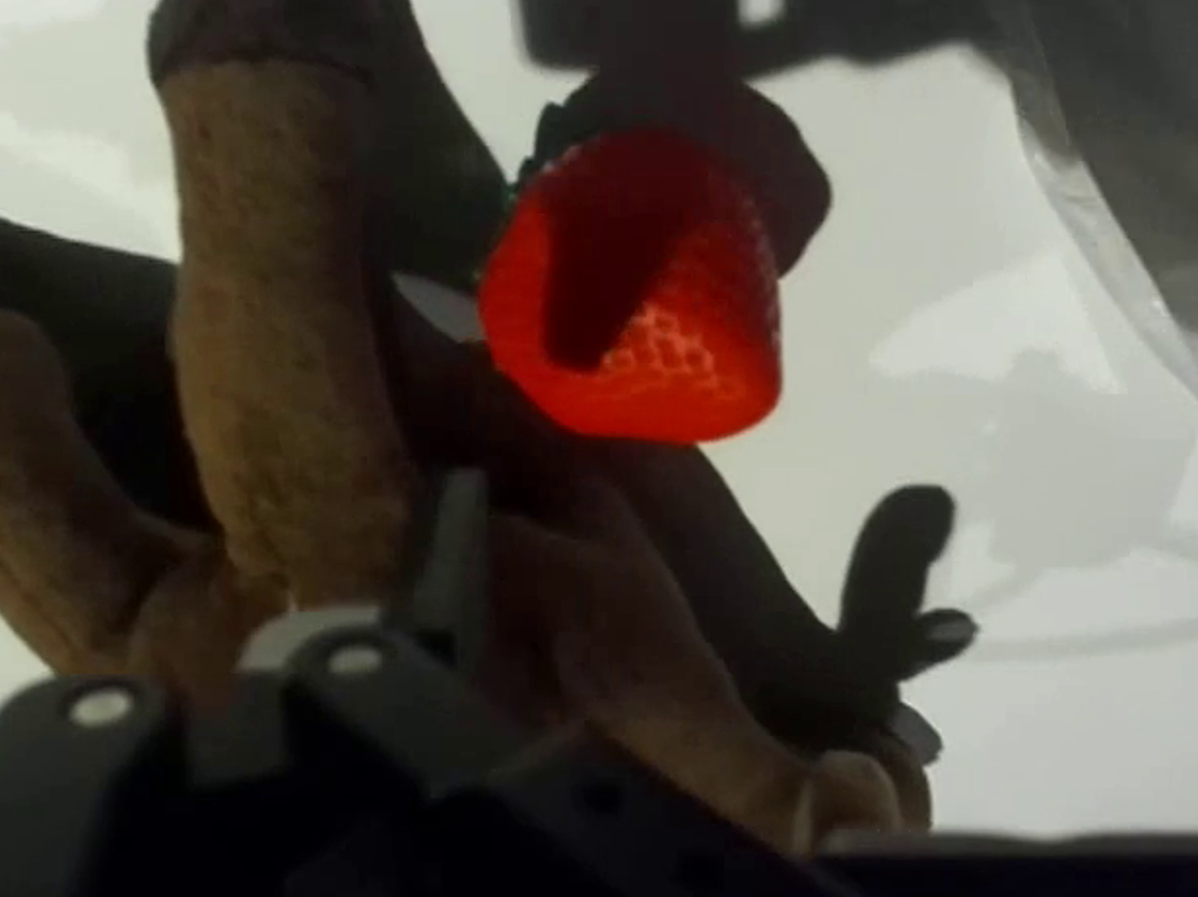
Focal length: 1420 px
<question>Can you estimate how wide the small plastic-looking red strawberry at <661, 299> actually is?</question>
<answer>4.2 cm</answer>
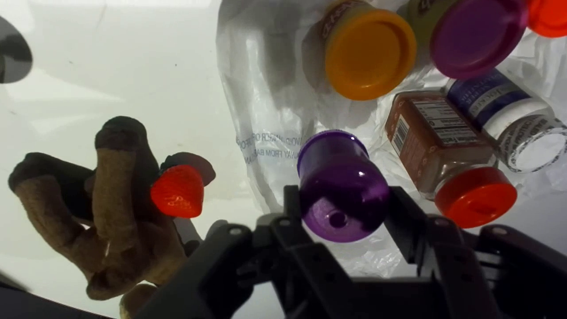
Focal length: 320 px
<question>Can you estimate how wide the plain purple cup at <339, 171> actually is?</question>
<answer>4.2 cm</answer>
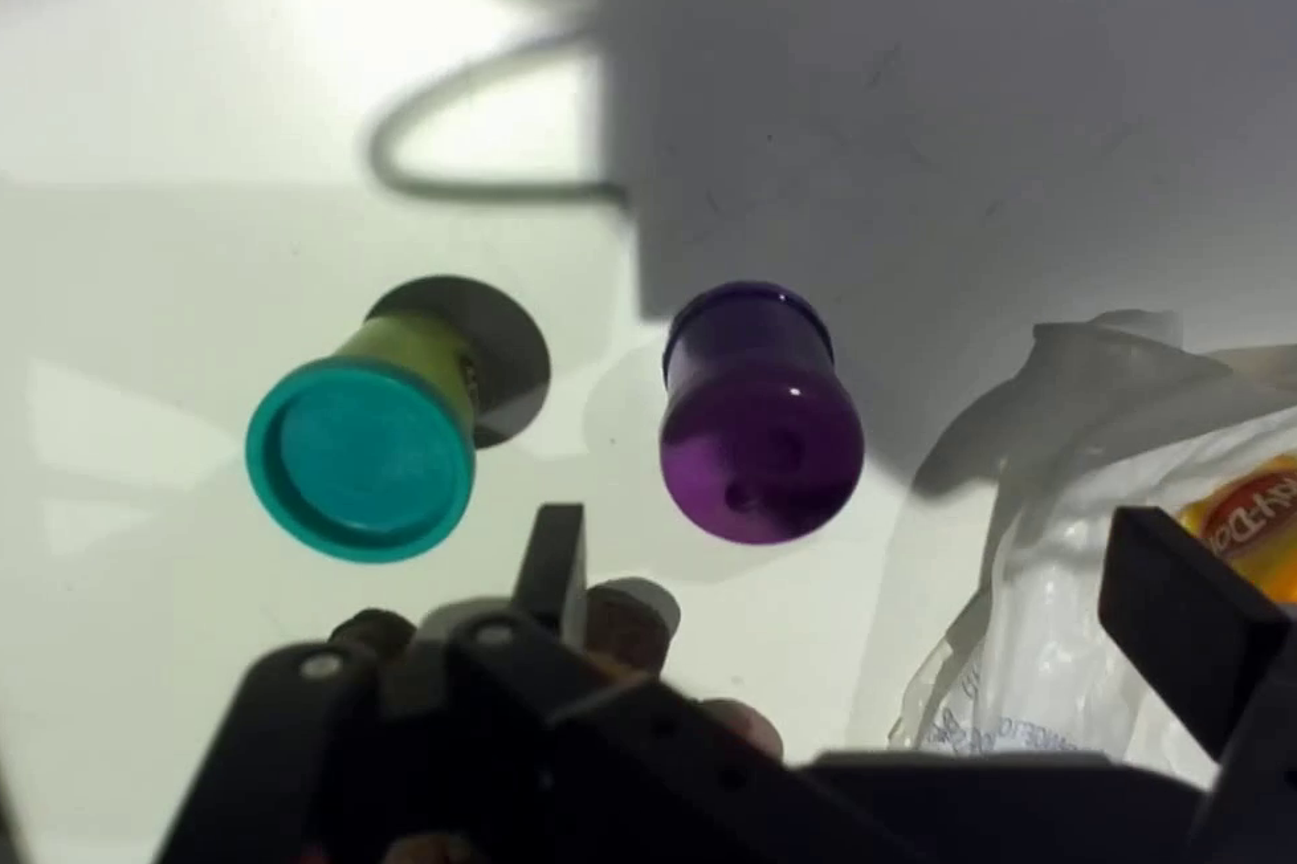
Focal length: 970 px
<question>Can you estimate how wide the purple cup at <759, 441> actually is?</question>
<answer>4.2 cm</answer>
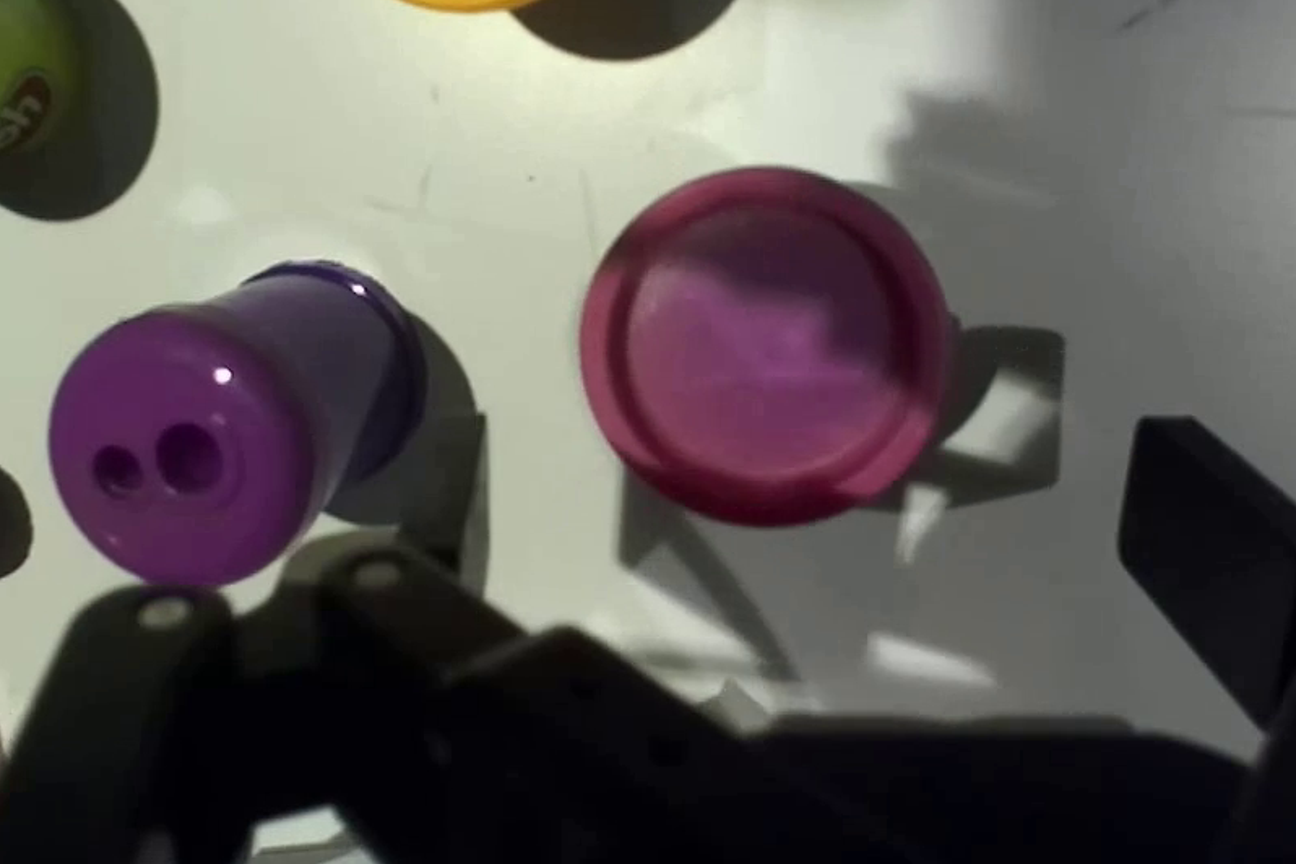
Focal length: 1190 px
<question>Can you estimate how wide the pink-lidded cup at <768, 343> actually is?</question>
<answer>5.1 cm</answer>
